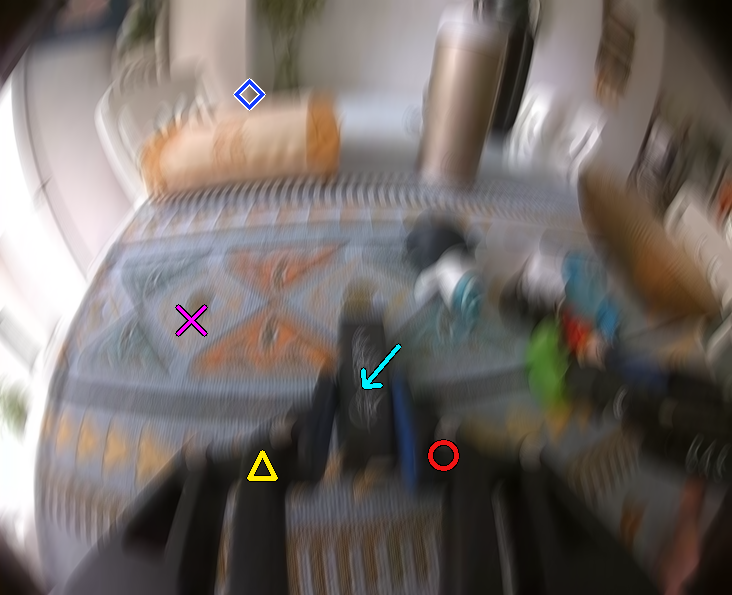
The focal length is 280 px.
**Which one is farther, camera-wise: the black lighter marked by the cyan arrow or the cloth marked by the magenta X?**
The cloth

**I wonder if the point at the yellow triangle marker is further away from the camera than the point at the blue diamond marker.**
No

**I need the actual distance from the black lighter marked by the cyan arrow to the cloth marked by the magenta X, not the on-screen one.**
About 4.3 in

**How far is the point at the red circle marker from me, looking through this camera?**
About 2.8 in

